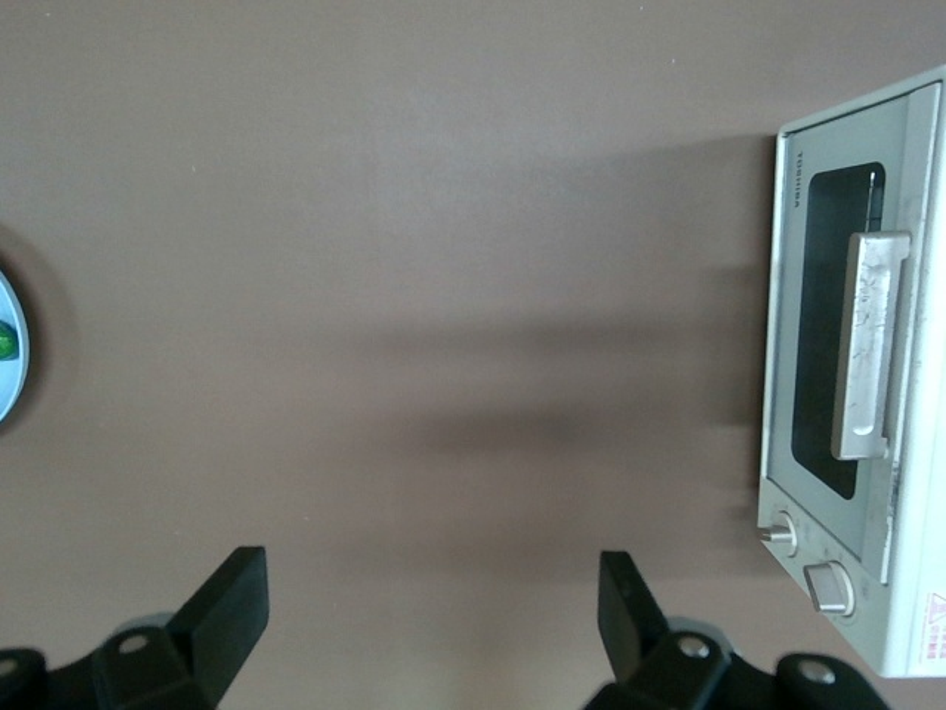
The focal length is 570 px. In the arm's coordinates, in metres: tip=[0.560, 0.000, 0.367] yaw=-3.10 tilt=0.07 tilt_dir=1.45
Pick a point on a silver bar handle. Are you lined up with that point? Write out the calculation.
Silver bar handle: pixel (875, 252)
Spot straight below the gripper: (474, 335)
Error right in the image ≈ 0.228 m
Error up in the image ≈ 0.074 m
Image right, in the arm's axes = (cos(yaw), sin(yaw)) = (cos(-3.10), sin(-3.10)) = (-0.999, -0.042)
Image up, in the arm's axes = (-sin(yaw), cos(yaw)) = (0.042, -0.999)
Move = error right × image right + error up × image up = 0.228 × (-0.999, -0.042) + 0.074 × (0.042, -0.999) = (-0.225, -0.084) m
Target = tip + move = (0.560, 0.000) + (-0.225, -0.084) = (0.335, -0.084) m
Distance to move = √((-0.225)² + (-0.084)²) = 0.240 m
Lined up (within 0.02 m)? 0.240 ≥ 0.02, so no
